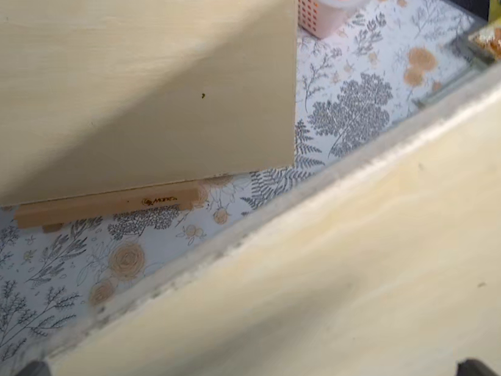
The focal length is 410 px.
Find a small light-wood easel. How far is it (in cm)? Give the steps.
Position in the image: (115, 204)
Opposite edges: (16, 221), (204, 194)
Size in pixels = sqrt((204 - 16)^2 + (221 - 194)^2) = 190 px
Real size: about 19.7 cm
Distance from the camera = focal length * real size / size in pixels = 410 * 19.7 / 190 = 42.5 cm
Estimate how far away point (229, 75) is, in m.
0.407
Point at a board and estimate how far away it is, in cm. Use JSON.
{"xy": [418, 255], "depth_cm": 13.5}
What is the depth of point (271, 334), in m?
0.144
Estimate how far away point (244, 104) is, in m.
0.427
